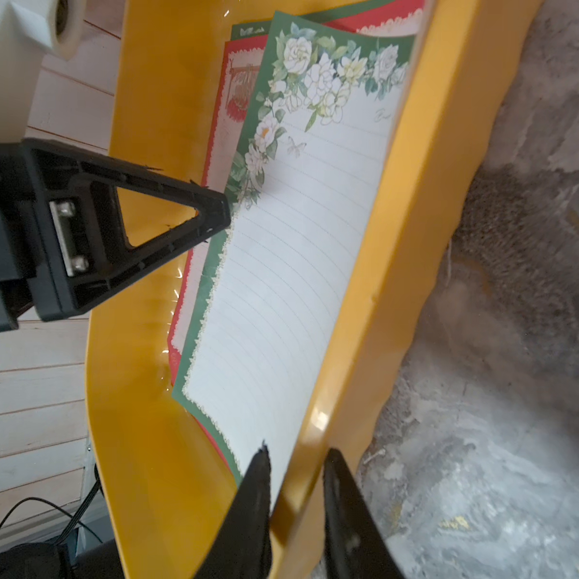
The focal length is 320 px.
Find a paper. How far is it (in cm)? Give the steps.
Position in the image: (309, 158)
Edges: (224, 454), (346, 32)
Size in the image = √((346 − 224)² + (454 − 32)²) = 439 px
Real size ≈ 23.8 cm
Depth = focal length × real size / size in the image = 320 × 23.8 / 439 = 17.3 cm
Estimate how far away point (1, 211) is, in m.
0.109
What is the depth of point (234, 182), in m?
0.210
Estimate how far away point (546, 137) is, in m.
0.104
